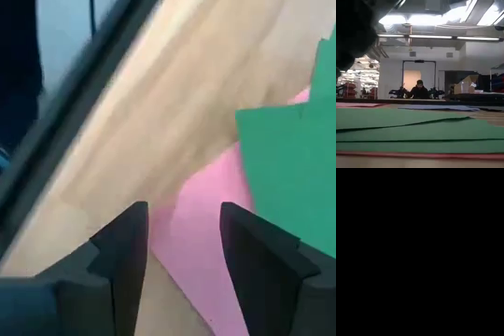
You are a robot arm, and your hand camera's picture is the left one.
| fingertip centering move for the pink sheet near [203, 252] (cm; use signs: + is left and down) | -0.6, 1.3 |
